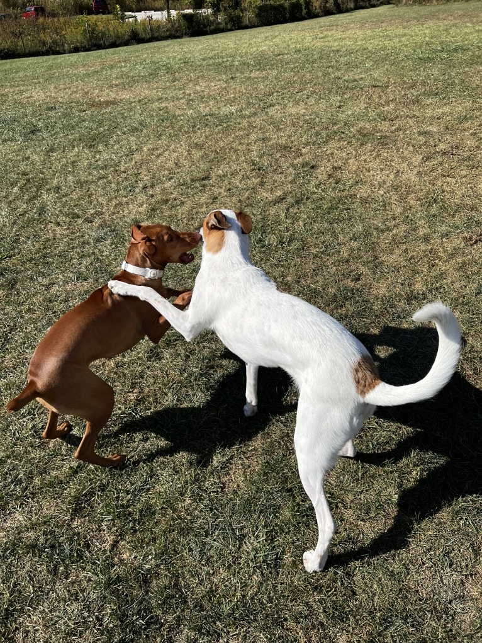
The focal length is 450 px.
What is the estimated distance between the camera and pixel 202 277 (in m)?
2.81

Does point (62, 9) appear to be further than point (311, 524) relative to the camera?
Yes

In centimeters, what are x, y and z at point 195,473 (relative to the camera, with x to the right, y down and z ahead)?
(-29, 95, 283)

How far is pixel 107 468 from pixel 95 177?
5003 millimetres

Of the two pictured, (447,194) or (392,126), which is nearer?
(447,194)

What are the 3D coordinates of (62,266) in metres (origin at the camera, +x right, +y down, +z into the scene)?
(-1.90, -0.59, 4.80)

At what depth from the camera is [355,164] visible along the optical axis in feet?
20.1

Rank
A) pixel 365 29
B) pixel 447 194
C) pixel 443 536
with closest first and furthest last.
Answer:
1. pixel 443 536
2. pixel 447 194
3. pixel 365 29

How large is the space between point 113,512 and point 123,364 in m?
1.27

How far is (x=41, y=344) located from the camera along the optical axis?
2.64 meters

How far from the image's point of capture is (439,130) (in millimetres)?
6738

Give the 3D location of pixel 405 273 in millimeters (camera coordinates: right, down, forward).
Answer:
(1530, -445, 4195)

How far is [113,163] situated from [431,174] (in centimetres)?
461

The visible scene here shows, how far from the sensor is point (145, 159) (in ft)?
23.0

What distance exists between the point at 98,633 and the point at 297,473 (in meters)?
1.32

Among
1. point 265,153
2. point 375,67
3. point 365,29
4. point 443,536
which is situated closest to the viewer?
point 443,536

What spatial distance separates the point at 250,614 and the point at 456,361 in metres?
1.53

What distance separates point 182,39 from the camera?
21.5 m

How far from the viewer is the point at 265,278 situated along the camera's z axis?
2.71 m

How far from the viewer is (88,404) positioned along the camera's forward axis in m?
2.63

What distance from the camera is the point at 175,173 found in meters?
6.48

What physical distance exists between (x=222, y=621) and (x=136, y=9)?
137ft

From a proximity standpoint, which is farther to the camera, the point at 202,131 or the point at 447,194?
the point at 202,131
